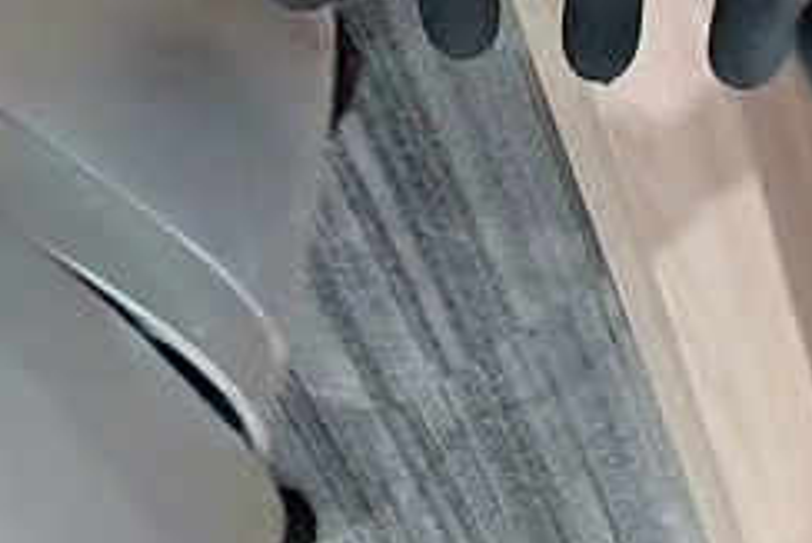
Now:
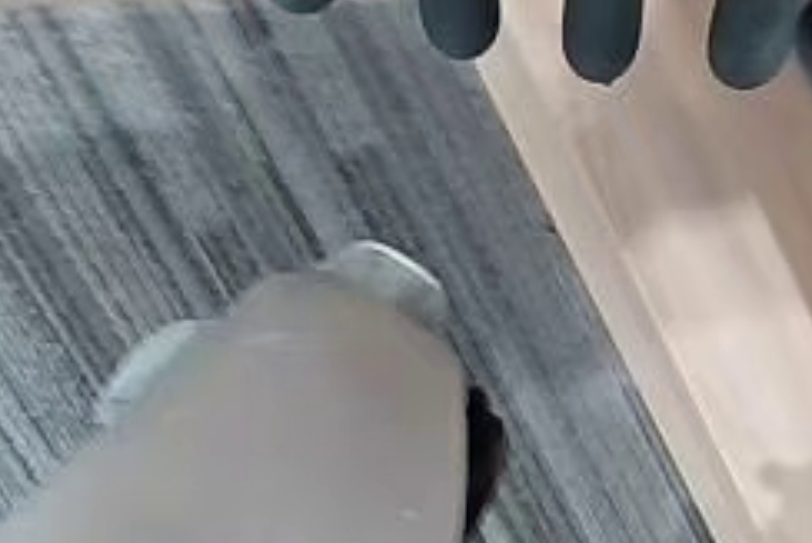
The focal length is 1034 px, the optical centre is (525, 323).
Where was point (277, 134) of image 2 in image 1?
out of view
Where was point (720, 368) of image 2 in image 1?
hidden
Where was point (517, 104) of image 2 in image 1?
out of view
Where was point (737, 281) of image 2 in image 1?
out of view
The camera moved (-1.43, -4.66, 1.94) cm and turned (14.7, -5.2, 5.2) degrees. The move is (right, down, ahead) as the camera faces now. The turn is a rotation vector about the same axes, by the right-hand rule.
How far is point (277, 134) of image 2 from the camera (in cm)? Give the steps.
Match in image 1: out of view, so can't triangulate
Depth ≈ 61.6 cm
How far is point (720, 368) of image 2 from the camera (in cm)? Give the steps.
Match in image 1: hidden, so can't triangulate
Depth ≈ 66.9 cm
